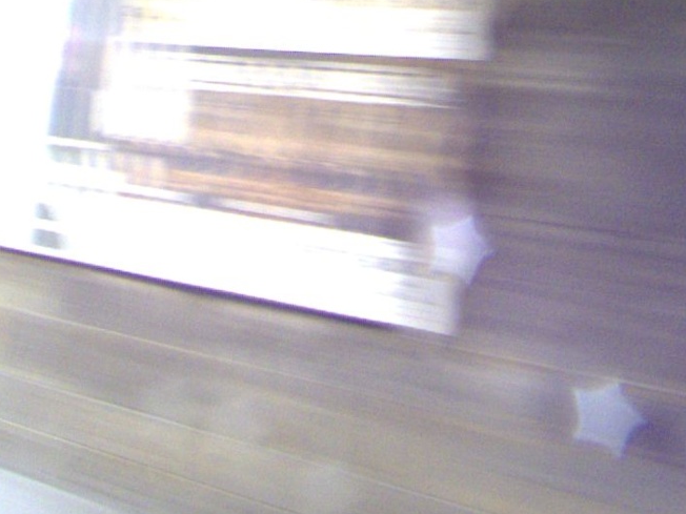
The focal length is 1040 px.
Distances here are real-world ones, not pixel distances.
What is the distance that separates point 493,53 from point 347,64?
50cm

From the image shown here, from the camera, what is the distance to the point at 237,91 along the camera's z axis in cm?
368

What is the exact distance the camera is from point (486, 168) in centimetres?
330

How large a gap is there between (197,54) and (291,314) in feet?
3.30

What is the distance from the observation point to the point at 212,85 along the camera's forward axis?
12.2 feet

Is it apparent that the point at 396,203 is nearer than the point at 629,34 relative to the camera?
No

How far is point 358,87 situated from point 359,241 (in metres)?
0.49

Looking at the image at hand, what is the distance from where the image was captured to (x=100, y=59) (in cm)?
396

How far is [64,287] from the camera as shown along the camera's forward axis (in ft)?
13.1

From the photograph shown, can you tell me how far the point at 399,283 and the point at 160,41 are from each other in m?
1.30

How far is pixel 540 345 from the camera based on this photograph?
3.21 meters

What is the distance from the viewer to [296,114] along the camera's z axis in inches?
140

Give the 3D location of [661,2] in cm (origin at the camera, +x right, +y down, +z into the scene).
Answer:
(92, -72, 309)

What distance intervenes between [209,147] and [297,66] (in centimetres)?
45

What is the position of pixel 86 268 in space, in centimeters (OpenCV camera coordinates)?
(-98, 4, 390)

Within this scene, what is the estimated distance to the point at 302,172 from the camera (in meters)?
3.55

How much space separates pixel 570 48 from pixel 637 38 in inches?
7.5

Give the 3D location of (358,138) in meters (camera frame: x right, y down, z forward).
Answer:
(0.05, -0.39, 3.51)

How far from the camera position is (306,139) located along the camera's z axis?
3.53 metres
